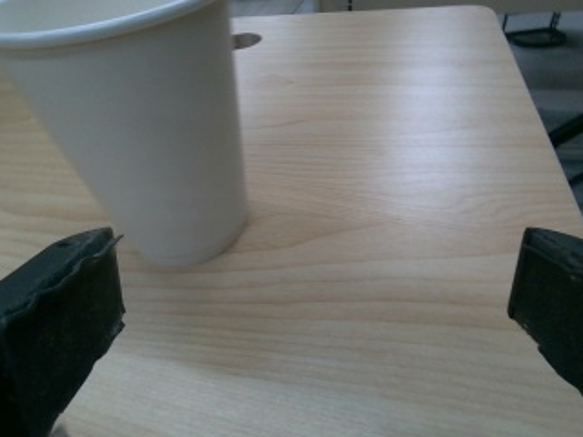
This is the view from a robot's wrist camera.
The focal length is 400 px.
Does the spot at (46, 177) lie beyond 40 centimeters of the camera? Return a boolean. False
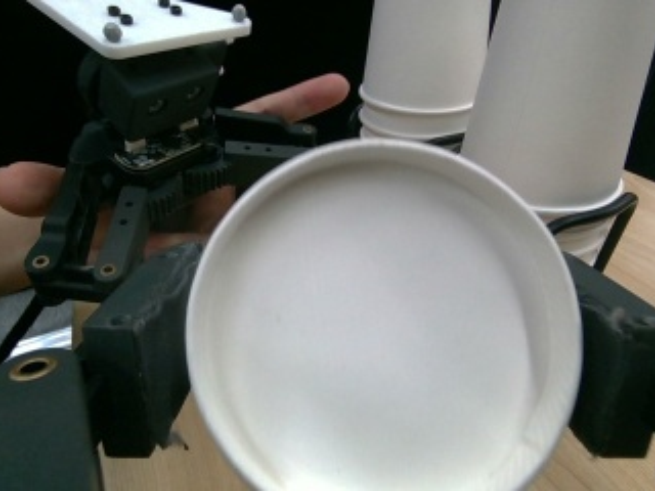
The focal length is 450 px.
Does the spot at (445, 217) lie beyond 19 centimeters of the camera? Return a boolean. False
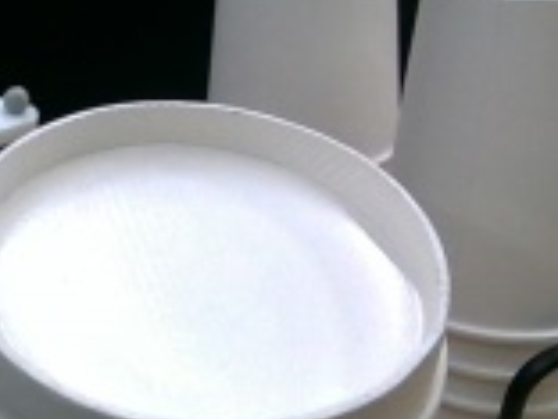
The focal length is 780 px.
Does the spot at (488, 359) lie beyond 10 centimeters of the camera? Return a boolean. True
